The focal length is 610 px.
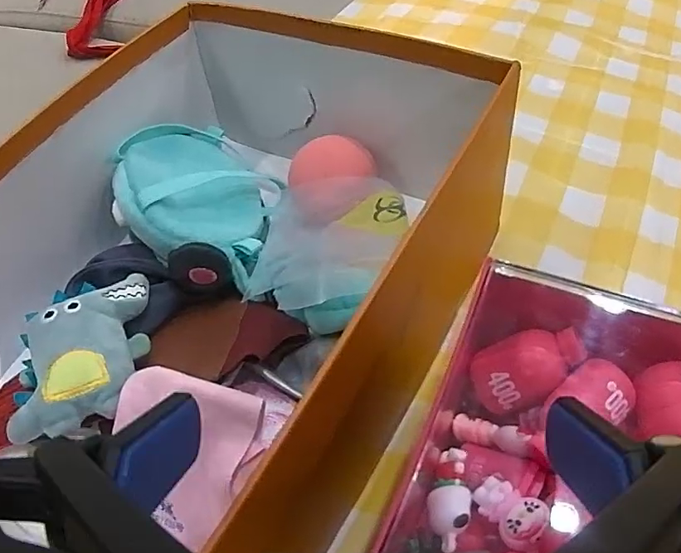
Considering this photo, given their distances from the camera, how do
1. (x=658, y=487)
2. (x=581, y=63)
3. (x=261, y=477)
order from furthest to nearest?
1. (x=581, y=63)
2. (x=261, y=477)
3. (x=658, y=487)

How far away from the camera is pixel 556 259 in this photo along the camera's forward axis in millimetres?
347

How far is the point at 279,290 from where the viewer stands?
0.308m

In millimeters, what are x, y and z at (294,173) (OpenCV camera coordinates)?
(-27, -60, 359)

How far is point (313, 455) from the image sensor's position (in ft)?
0.641

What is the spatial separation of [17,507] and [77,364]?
0.204 meters

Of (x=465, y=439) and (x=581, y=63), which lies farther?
(x=581, y=63)

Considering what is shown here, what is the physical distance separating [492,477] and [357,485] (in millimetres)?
81

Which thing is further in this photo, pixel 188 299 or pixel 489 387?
pixel 188 299

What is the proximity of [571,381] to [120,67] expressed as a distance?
29.1 cm

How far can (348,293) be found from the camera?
0.292m

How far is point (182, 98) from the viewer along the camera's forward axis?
378 mm

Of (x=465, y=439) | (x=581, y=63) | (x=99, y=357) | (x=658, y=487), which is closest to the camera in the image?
(x=658, y=487)

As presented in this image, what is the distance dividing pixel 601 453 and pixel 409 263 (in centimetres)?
13.1

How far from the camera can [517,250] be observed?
0.353 metres

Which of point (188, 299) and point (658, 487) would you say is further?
point (188, 299)

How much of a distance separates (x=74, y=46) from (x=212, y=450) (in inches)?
17.86

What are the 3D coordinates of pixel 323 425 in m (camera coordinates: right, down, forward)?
(-0.006, 0.047, 0.195)

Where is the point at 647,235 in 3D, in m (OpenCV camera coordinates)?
(0.190, -0.025, 0.354)

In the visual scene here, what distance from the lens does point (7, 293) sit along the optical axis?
334 mm

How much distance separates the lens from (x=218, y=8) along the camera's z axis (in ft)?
1.144

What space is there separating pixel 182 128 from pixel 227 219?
65 millimetres

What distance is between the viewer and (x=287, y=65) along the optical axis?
35.9 centimetres
